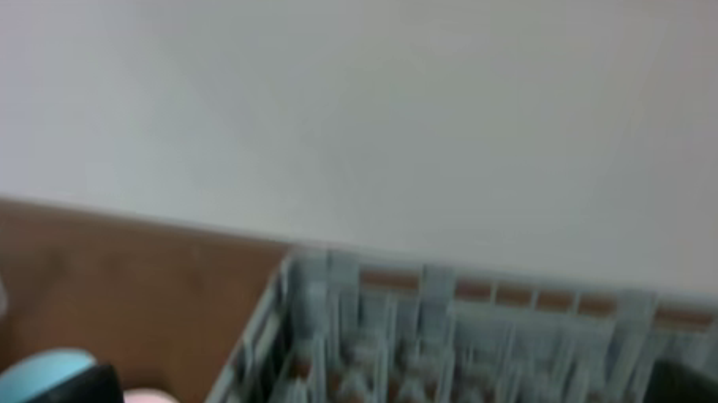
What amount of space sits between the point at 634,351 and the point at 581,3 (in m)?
0.326

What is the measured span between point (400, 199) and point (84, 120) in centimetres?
43.0

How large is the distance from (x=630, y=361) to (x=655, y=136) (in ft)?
0.777

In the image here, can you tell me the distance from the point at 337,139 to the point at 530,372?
33.2 centimetres

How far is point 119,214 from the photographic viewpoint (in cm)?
75.6

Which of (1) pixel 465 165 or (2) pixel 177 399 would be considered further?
(1) pixel 465 165

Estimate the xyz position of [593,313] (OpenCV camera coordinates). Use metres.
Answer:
(0.229, 0.109, 0.485)

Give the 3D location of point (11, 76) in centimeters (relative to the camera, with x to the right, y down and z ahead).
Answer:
(-45.0, -16.2, 68.9)

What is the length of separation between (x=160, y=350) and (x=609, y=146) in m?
0.517

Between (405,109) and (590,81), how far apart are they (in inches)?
7.66

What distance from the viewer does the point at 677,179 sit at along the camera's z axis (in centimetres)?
53.5

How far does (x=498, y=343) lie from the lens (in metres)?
0.507

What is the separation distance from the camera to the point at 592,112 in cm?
52.7

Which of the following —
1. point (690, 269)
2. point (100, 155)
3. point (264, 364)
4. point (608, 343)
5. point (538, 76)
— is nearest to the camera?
point (264, 364)

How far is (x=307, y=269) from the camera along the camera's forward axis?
1.682 ft

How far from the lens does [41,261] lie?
662 millimetres

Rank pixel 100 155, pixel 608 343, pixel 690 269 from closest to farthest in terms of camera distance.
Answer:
pixel 608 343, pixel 690 269, pixel 100 155

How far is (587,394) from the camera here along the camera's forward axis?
0.463 meters

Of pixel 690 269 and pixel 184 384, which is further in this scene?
pixel 690 269

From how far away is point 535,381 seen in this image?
46.8 cm

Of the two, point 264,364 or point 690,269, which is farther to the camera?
point 690,269

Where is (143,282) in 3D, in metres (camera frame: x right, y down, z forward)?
(-0.259, 0.098, 0.627)

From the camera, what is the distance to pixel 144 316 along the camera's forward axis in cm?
57.3
